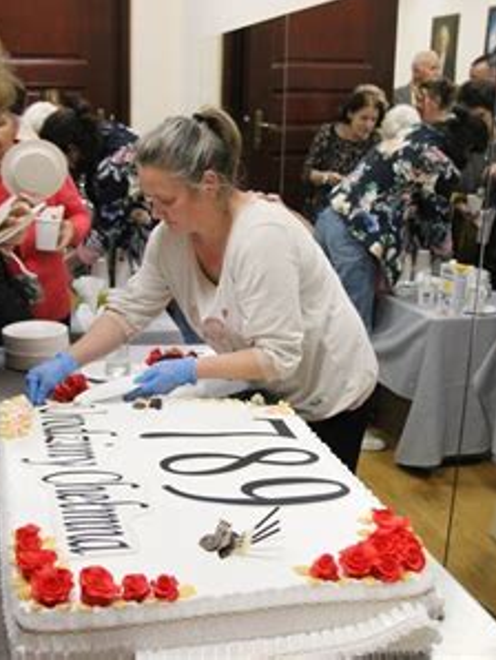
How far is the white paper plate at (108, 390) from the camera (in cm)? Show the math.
Edge pixels: (75, 398), (134, 389)
Real span ≈ 10.9 cm
Apparent span = √((134 − 75)² + (398 − 389)²) = 60 px
Focal length ≈ 820 px
Distance from the camera = focal length × real span ÷ apparent span = 820 × 10.9 ÷ 60 = 149.0 cm
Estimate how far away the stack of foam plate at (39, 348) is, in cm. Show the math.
Edge pixels: (2, 343), (70, 343)
Real span ≈ 14.9 cm
Apparent span = 70 − 2 = 68 px
Distance from the camera = focal length × real span ÷ apparent span = 820 × 14.9 ÷ 68 = 179.7 cm
